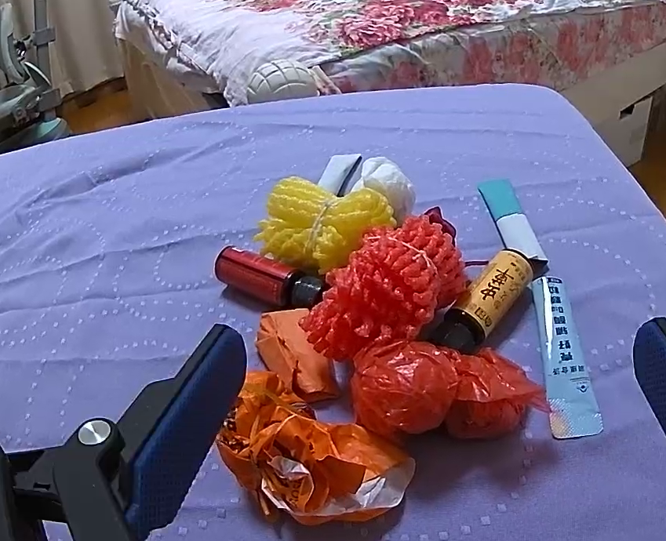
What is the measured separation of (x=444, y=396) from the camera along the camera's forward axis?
0.173 m

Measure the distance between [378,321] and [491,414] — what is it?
60 mm

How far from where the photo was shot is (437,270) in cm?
20.7

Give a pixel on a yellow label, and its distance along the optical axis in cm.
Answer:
[489,299], 22.4 cm

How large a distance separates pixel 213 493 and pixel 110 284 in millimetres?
172

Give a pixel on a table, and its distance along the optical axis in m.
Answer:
[38,264], 0.336 m

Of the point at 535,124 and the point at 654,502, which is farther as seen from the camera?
the point at 535,124

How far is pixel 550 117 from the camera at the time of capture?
384mm

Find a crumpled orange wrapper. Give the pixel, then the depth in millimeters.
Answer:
(305,462), 161 millimeters

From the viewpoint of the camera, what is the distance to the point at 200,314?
0.278m

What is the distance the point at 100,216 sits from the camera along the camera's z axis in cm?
37.2

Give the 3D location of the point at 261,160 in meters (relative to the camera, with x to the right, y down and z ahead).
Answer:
(-0.062, -0.091, 0.398)

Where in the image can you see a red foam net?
(393, 285)

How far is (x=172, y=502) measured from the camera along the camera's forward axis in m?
0.081

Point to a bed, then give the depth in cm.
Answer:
[432,14], 69.9 cm

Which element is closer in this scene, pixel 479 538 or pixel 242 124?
pixel 479 538

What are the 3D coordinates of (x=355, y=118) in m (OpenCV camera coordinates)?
(0.019, -0.140, 0.429)

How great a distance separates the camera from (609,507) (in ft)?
0.508

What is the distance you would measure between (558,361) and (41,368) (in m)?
0.292

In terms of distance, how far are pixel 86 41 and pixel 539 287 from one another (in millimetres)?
2878

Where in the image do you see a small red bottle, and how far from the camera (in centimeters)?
(260, 277), 26.6 centimeters

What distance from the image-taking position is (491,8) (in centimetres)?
73.6

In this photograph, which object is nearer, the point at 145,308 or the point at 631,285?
the point at 631,285
